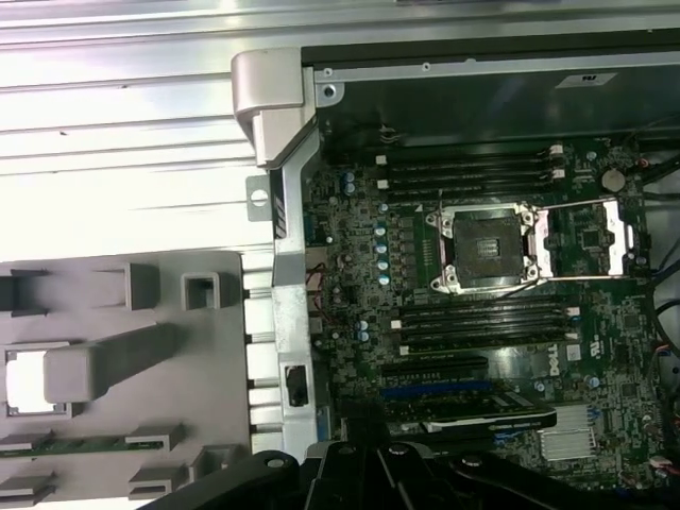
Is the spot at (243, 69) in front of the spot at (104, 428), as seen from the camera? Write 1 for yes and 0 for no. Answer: 1
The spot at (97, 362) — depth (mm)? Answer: 232 millimetres.
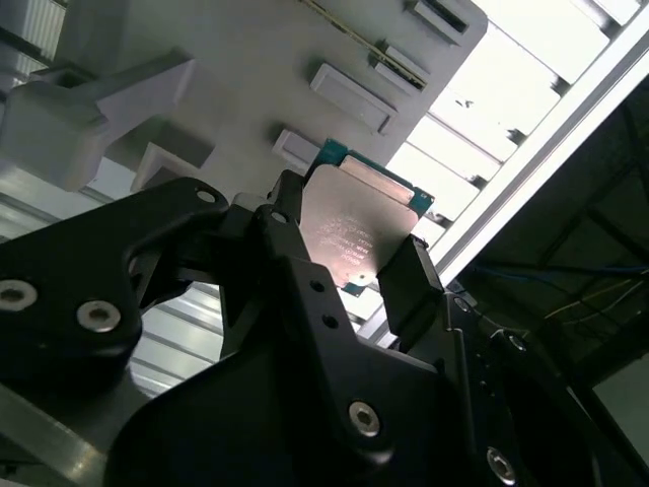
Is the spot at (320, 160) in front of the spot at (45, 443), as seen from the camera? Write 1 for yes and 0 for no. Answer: 0
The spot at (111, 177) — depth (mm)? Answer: 293 millimetres.
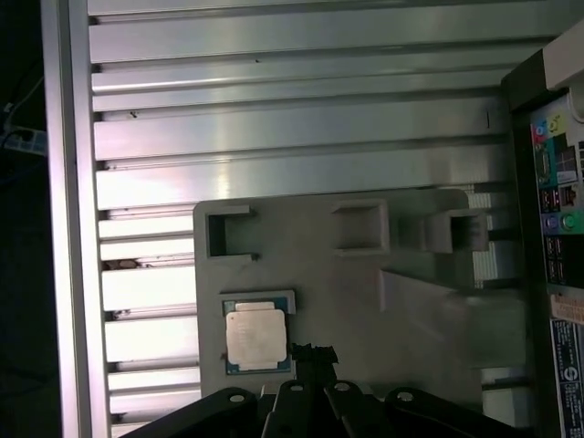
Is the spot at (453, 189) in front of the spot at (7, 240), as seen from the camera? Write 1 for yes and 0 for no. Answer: 1
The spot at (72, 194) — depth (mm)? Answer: 284 millimetres.
